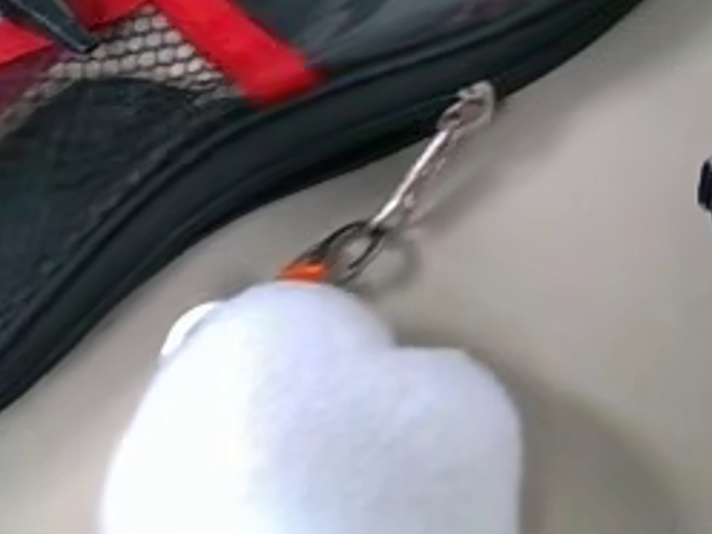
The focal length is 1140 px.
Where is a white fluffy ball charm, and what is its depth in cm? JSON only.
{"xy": [317, 475], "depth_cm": 18.1}
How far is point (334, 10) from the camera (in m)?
0.22
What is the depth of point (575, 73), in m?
0.22
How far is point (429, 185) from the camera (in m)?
0.21
